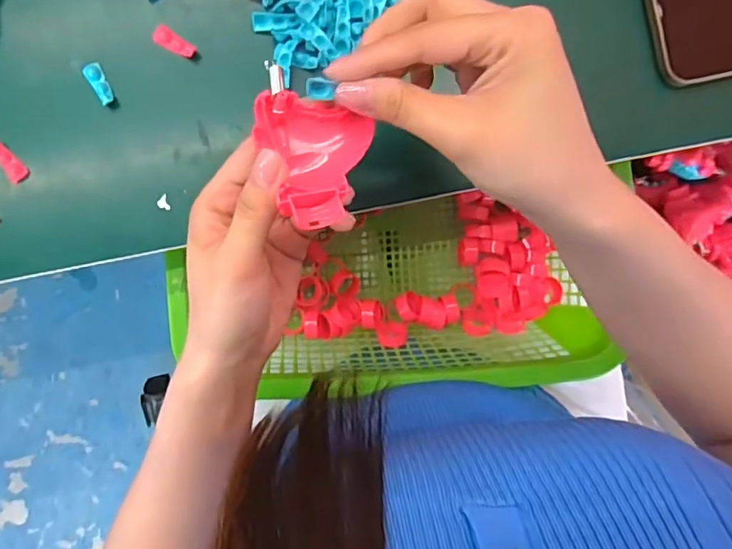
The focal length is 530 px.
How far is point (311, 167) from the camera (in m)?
0.213
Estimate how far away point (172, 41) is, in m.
0.327
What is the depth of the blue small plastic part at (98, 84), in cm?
33.1
